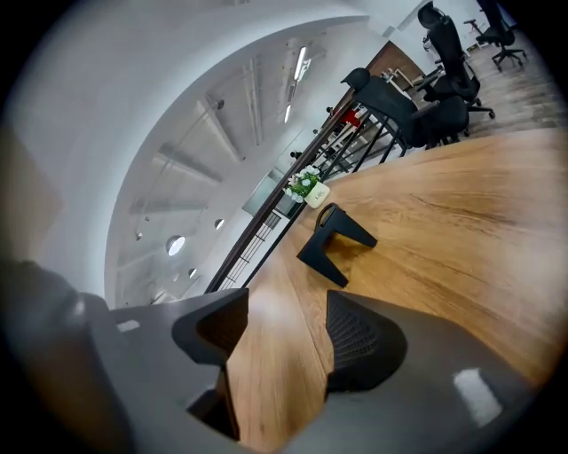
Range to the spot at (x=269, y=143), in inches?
About 219.9 inches.
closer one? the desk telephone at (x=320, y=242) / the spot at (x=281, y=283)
The desk telephone at (x=320, y=242).
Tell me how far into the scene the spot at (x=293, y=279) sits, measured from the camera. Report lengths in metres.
About 0.404 metres.
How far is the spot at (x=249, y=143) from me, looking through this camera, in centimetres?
About 541.0 centimetres.
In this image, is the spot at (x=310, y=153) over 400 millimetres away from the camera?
Yes.
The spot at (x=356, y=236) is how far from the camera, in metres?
About 0.228 metres.
